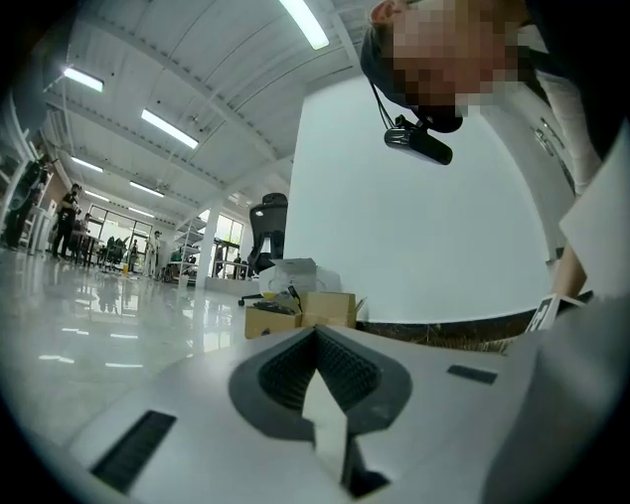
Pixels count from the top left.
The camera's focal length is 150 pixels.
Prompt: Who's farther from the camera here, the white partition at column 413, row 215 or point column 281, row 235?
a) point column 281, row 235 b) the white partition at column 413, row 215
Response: a)

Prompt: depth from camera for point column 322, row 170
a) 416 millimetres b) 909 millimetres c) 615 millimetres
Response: b)

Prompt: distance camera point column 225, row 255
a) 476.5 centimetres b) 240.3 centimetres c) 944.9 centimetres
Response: a)

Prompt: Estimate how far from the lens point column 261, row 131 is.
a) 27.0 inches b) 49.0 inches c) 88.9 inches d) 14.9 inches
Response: c)

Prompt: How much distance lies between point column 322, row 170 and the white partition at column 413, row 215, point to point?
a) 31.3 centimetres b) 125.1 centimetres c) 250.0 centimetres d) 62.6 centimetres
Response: d)

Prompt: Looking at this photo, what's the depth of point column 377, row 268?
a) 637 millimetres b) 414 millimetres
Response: a)

